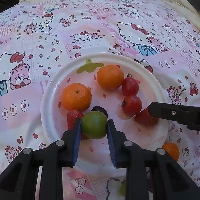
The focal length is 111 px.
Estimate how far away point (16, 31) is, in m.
0.235
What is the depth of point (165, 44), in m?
0.234
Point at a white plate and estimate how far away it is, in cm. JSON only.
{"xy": [145, 137], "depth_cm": 15.0}
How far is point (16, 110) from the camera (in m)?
0.145
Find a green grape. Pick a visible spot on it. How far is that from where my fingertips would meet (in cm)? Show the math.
Where the fingertips would meet: at (93, 123), depth ~ 13.1 cm
Green grape: at (94, 129), depth ~ 10.7 cm
Forward = object depth - fingertip depth = 10.7 - 13.1 = -2.4 cm
Right of the fingertips ~ 0.1 cm
Down from the fingertips ~ 0.0 cm
Total distance = sqrt(forward**2 + right**2 + down**2) = sqrt((-2.4)**2 + 0.1**2 + 0.0**2) = 2.4 cm
